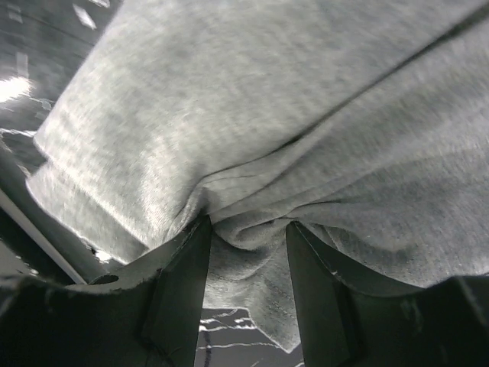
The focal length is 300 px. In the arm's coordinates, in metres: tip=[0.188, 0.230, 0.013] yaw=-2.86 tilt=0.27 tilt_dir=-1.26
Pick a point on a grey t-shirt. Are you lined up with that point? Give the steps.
Grey t-shirt: at (262, 115)
Spot straight below the gripper: (244, 225)
Error right in the image ~ 0.008 m
Error up in the image ~ 0.061 m
Image right, in the arm's axes = (cos(yaw), sin(yaw)) = (cos(-2.86), sin(-2.86)) = (-0.961, -0.278)
Image up, in the arm's axes = (-sin(yaw), cos(yaw)) = (0.278, -0.961)
Move = error right * image right + error up * image up = 0.008 * (-0.961, -0.278) + 0.061 * (0.278, -0.961) = (0.009, -0.061) m
New position = tip + move = (0.188, 0.230) + (0.009, -0.061) = (0.197, 0.169) m
Distance to move = sqrt(0.009**2 + (-0.061)**2) = 0.062 m
Lined up (within 0.02 m)? 0.062 >= 0.02, so no
